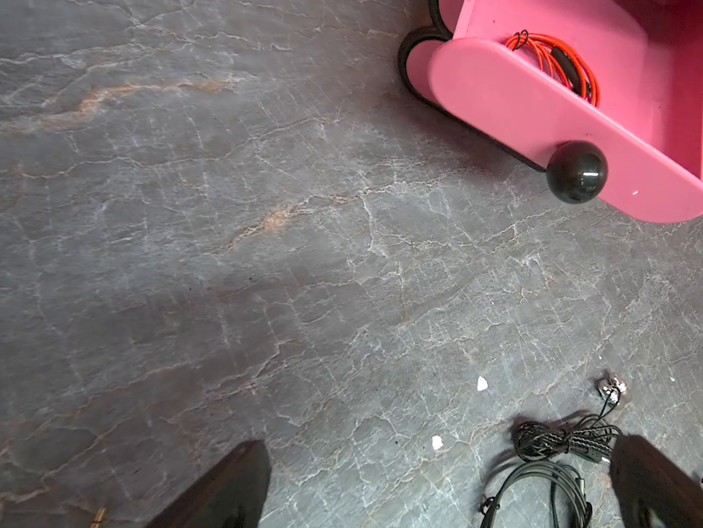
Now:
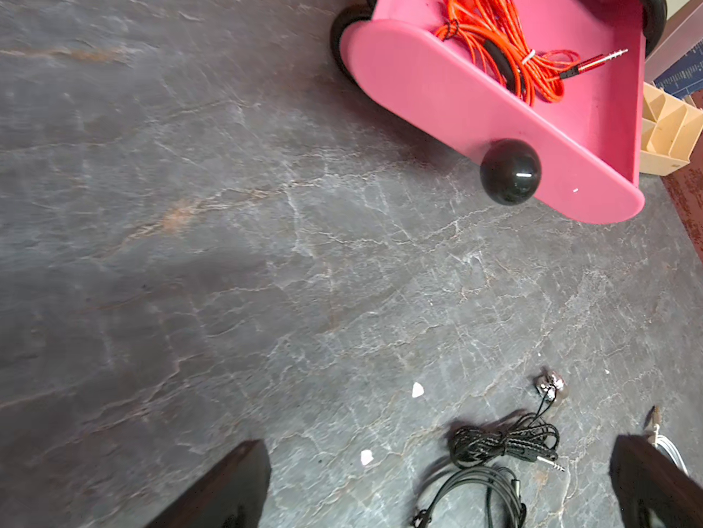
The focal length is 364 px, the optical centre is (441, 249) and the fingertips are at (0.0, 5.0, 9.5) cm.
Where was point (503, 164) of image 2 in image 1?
[569, 164]
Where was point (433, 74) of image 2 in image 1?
[505, 83]
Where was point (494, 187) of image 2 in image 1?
[561, 186]
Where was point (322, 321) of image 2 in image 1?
[394, 315]
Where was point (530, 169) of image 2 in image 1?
[597, 169]
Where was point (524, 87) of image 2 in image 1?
[590, 90]
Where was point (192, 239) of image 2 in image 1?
[286, 239]
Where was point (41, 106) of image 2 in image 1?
[173, 129]
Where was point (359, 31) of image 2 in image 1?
[440, 49]
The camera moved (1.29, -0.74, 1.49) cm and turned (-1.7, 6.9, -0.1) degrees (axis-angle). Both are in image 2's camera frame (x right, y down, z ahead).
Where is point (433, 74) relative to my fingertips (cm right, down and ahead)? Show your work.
Match in image 1: (505, 83)
Lens distortion: small
Without the rotation = (505, 83) rotated by (1.7, -6.9, 0.1) degrees = (461, 72)
Shift in x = 461 - 433 = 28 px
Pixels from centre = 461 - 441 = 20 px
Depth = (focal length * move right - pixels from centre * move ahead) / shift = (364 * 1.29 - 20 * 1.49) / 28 = (469.56 - 29.8) / 28 = 439.76 / 28 = 15.7 cm
Right of the camera ≈ -0.3 cm
Down from the camera ≈ -7.1 cm
Offset = (right, down, depth) - fingertips = (-0.3, -7.1, 15.7) - (0.0, 5.0, 9.5) = (-0.3, -12.1, 6.2) cm
Would the fingertips close on that exact spot? no
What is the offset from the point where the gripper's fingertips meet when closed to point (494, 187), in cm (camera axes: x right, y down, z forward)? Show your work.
Match in image 1: (561, 186)
Lens distortion: small
Without the rotation = (561, 186) rotated by (1.7, -6.9, 0.1) degrees = (515, 177)
Shift in x = 515 - 494 = 21 px
Pixels from centre = 515 - 441 = 74 px
Depth = (focal length * move right - pixels from centre * move ahead) / shift = (364 * 1.29 - 74 * 1.49) / 21 = (469.56 - 110.26) / 21 = 359.3 / 21 = 17.1 cm
Right of the camera ≈ 2.5 cm
Down from the camera ≈ -2.7 cm
Offset = (right, down, depth) - fingertips = (2.5, -2.7, 17.1) - (0.0, 5.0, 9.5) = (2.5, -7.7, 7.6) cm
Would the fingertips close on that exact spot? no
